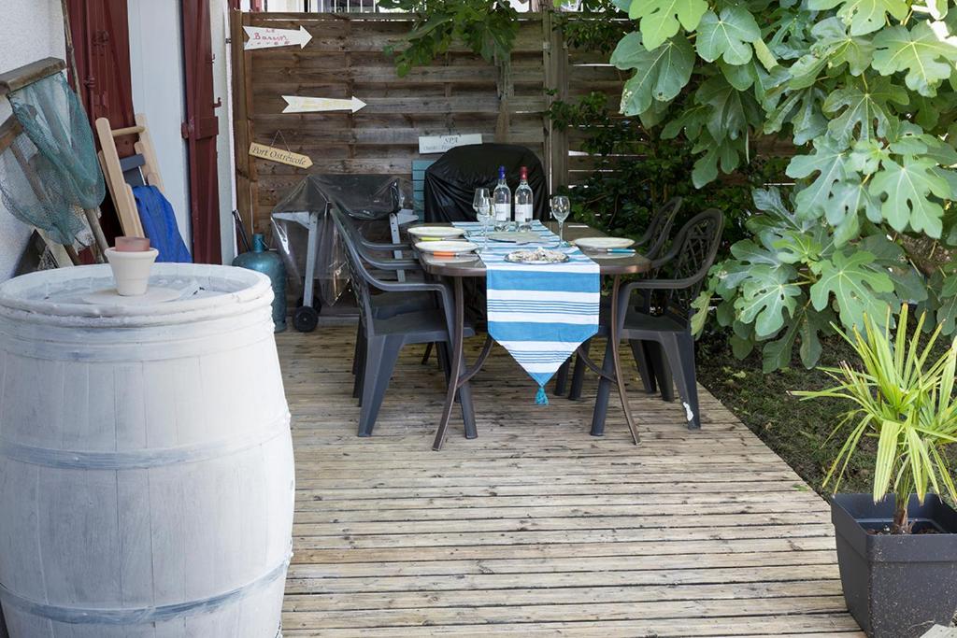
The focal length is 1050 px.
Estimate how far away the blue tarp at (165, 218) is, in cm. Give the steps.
Edges: (144, 185), (174, 262)
Actual span ≈ 34.2 cm
Span in the image = √((174 - 144)² + (262 - 185)²) = 83 px
Distance from the camera = focal length × actual span / span in the image = 1050 × 34.2 / 83 = 432.7 cm
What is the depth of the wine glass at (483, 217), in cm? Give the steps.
Edges: (476, 188), (484, 247)
Actual span ≈ 27.7 cm
Span in the image = √((484 - 476)² + (247 - 188)²) = 60 px
Distance from the camera = focal length × actual span / span in the image = 1050 × 27.7 / 60 = 484.8 cm
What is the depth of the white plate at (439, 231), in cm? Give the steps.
Edges: (407, 231), (464, 231)
Actual span ≈ 26.4 cm
Span in the image = 464 - 407 = 57 px
Distance from the camera = focal length × actual span / span in the image = 1050 × 26.4 / 57 = 486.3 cm
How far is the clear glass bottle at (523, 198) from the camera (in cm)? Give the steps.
Edges: (524, 166), (524, 229)
Actual span ≈ 30.1 cm
Span in the image = 229 - 166 = 63 px
Distance from the camera = focal length × actual span / span in the image = 1050 × 30.1 / 63 = 501.7 cm
